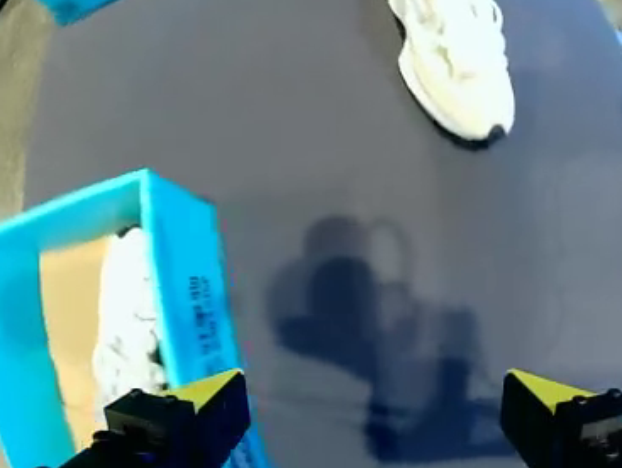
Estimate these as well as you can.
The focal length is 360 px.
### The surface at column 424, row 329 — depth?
350 mm

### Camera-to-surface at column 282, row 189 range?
380 mm

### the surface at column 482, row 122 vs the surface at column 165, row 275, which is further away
The surface at column 482, row 122

